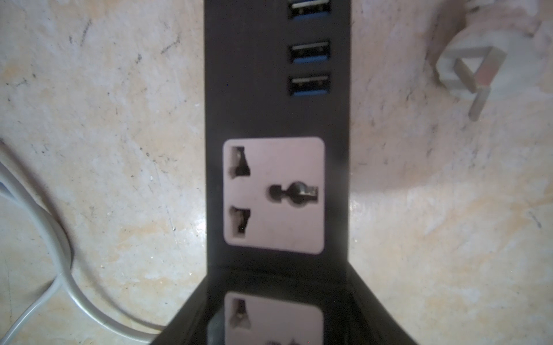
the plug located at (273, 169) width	0.034 m
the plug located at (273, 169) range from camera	0.063 m
